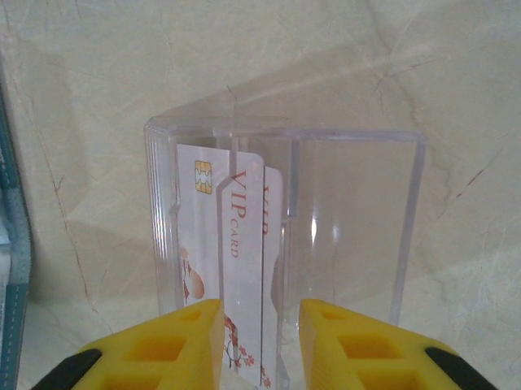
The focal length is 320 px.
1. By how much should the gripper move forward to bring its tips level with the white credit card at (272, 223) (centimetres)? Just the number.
1.5
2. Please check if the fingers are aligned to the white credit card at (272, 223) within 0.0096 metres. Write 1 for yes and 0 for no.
0
